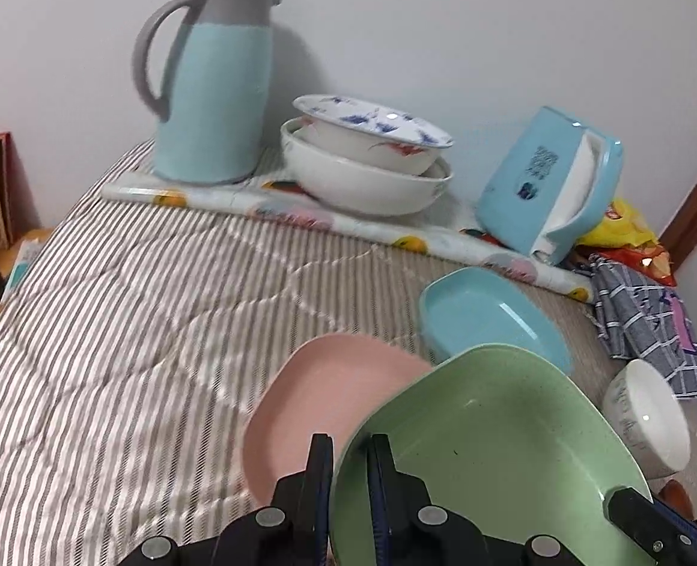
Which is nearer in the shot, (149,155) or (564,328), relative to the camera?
(564,328)

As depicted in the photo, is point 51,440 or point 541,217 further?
point 541,217

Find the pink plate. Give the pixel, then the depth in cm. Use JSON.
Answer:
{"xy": [318, 397], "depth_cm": 22.6}

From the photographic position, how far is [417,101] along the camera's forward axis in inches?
18.21

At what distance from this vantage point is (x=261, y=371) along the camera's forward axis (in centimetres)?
23.9

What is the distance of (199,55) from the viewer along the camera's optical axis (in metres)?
0.288

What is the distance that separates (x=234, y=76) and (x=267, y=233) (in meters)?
0.169

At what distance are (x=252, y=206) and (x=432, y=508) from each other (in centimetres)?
32.1

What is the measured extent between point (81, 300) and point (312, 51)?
0.391 meters

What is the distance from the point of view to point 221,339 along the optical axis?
249 mm

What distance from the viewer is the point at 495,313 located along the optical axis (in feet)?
1.107

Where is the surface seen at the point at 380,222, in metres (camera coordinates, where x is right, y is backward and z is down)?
(0.033, -0.379, -0.063)

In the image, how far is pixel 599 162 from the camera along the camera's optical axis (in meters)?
0.322

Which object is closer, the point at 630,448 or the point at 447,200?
the point at 630,448

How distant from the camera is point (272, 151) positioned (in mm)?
484

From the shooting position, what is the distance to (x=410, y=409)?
0.137 metres

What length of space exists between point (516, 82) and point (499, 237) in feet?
0.781

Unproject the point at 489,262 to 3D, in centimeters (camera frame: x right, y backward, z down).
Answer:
(15.5, -38.9, -2.6)
